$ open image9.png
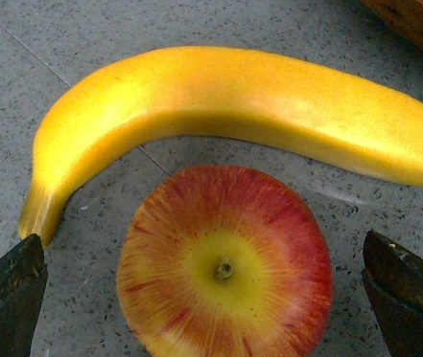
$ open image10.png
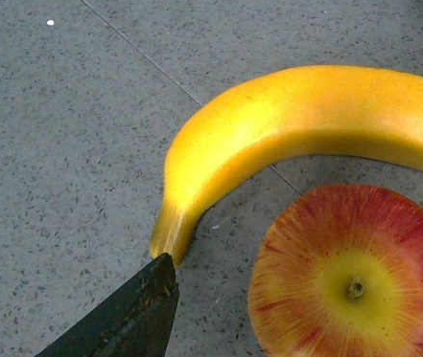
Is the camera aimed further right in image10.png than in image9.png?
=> no
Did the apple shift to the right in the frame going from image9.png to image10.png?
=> yes
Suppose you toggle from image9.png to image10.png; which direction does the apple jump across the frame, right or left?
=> right
